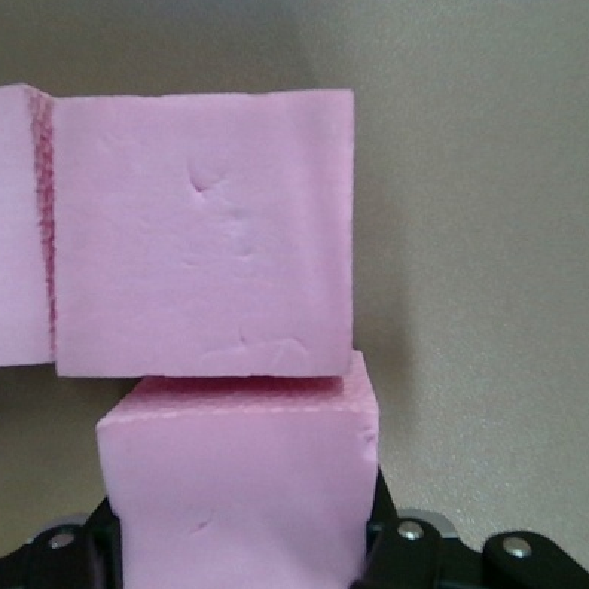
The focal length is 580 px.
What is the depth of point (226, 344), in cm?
11.9
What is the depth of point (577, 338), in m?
0.173
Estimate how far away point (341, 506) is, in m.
0.120
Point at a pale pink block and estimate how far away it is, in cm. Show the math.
Position in the image: (241, 479)
Edge pixels: (117, 514), (374, 483)
Size in the image = √((374 − 117)² + (514 − 483)²) = 259 px
Physical size ≈ 5.5 cm
Distance from the camera = focal length × physical size / size in the image = 580 × 5.5 / 259 = 12.3 cm
